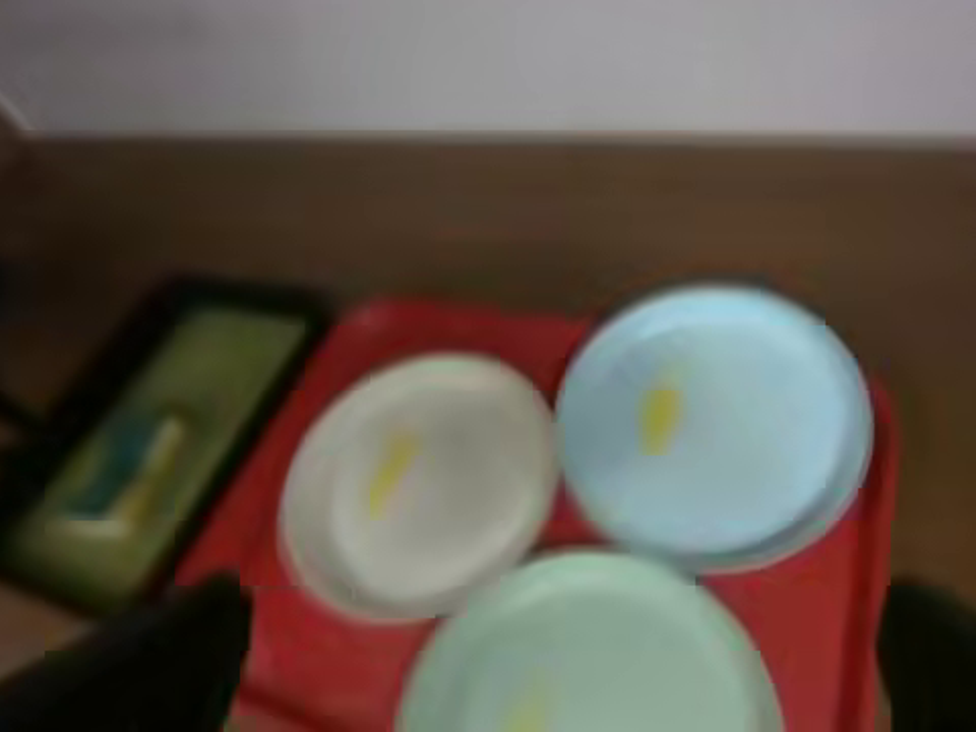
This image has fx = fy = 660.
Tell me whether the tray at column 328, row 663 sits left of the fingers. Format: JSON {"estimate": true}
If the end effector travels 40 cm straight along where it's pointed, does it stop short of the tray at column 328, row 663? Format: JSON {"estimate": false}
